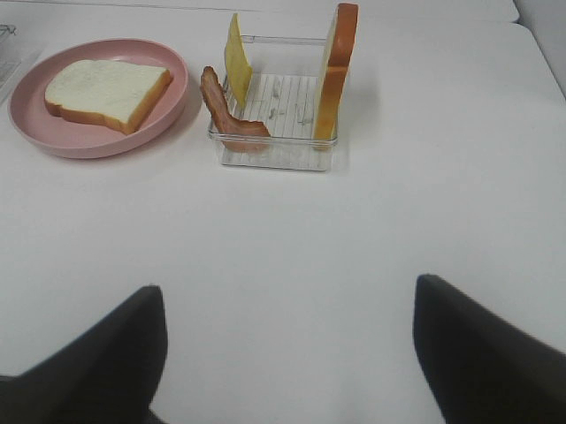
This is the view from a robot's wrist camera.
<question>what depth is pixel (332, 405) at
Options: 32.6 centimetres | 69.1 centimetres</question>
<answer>32.6 centimetres</answer>
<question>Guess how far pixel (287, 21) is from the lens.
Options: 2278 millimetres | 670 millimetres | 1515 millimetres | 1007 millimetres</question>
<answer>670 millimetres</answer>
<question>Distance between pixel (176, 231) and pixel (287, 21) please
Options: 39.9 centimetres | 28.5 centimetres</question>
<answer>39.9 centimetres</answer>
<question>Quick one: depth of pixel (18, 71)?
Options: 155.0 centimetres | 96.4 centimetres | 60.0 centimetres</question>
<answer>60.0 centimetres</answer>
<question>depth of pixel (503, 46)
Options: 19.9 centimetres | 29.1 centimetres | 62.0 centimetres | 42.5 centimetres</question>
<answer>62.0 centimetres</answer>
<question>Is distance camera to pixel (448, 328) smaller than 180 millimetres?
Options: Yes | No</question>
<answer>Yes</answer>
